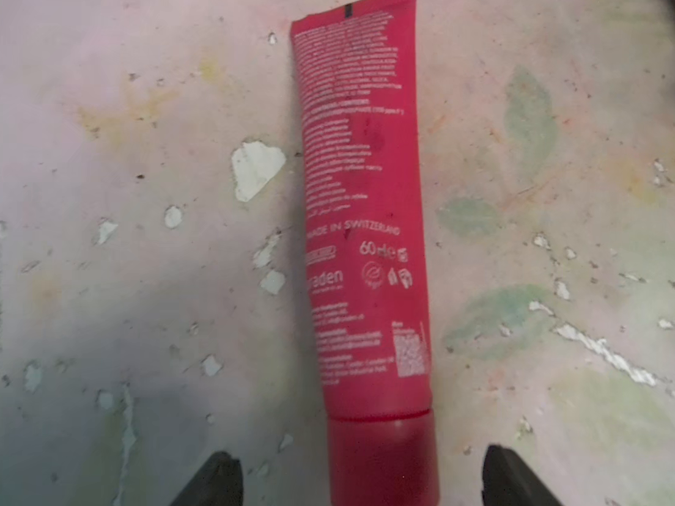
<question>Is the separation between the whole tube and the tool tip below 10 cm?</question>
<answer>yes</answer>
